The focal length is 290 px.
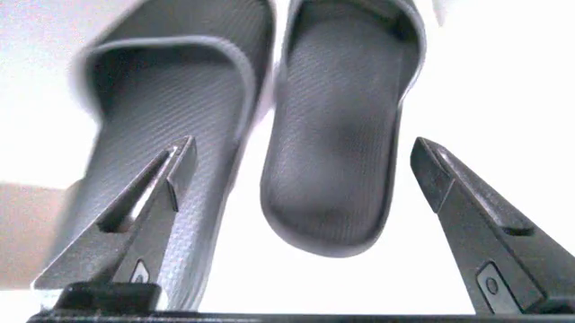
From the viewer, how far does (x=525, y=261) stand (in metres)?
0.067

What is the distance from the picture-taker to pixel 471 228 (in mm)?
85

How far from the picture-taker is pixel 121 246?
69 mm

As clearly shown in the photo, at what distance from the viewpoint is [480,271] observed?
0.082 m

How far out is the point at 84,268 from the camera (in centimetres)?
6.3

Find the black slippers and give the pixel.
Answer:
[337, 135]

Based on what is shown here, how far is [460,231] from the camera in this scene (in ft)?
0.295

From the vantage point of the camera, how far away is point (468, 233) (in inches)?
3.39

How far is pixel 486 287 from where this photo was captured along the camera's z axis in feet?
0.259
